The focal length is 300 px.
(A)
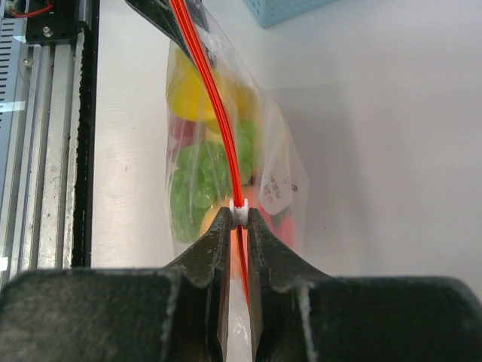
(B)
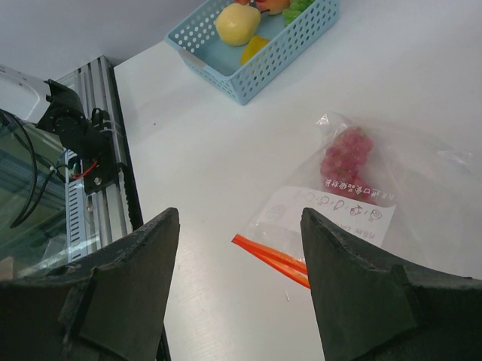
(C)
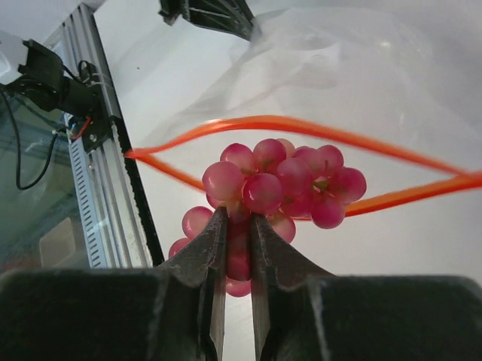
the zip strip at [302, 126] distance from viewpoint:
37.7 cm
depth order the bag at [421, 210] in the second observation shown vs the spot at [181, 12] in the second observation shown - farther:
The spot at [181, 12] in the second observation shown
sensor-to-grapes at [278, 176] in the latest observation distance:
14.0 cm
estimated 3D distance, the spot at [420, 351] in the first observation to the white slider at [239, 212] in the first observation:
11.7 cm
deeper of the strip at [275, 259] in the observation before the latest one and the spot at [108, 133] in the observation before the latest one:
The spot at [108, 133] in the observation before the latest one
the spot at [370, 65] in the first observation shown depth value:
44.8 cm
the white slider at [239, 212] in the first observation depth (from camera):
14.4 cm
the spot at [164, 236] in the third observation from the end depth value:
36.4 cm
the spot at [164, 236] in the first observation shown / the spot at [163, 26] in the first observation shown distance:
24.7 cm
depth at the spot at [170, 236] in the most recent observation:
43.4 cm
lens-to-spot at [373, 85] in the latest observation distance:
34.8 cm
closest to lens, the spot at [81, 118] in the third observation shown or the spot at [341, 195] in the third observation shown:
The spot at [341, 195] in the third observation shown
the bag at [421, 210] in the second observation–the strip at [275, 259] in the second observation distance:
22.0 cm
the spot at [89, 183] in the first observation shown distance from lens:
38.0 cm
